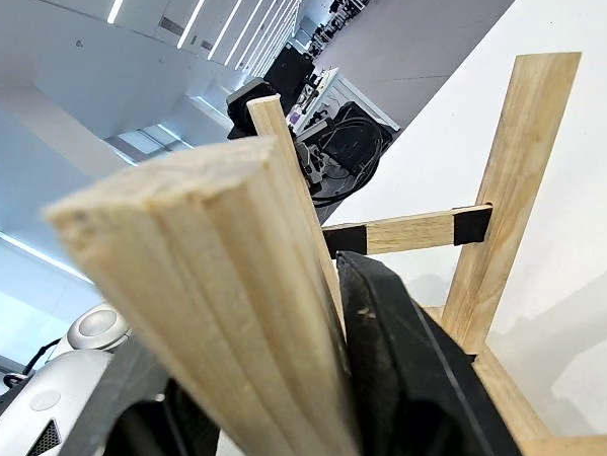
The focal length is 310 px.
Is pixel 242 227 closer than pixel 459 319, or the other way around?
pixel 242 227

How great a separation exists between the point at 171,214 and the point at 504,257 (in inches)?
8.01

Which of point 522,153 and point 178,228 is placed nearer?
point 178,228

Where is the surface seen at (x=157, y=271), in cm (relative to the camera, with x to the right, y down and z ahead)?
(-2.3, 0.7, 4.8)

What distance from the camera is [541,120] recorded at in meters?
0.157

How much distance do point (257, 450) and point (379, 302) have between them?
3.9cm

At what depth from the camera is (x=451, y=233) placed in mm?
194

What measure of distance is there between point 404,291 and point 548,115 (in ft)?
0.487

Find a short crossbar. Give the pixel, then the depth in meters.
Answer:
(407, 231), 0.194 meters

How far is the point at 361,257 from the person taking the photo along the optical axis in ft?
0.268

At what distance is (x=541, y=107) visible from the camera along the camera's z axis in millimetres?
155

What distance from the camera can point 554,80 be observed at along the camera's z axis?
0.491 feet

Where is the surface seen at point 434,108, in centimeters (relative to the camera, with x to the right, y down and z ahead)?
(23.5, -21.3, 57.7)

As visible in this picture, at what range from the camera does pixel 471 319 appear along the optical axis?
20.7cm

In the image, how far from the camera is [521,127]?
6.38 inches

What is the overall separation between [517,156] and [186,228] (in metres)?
0.182

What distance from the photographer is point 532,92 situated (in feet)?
0.508
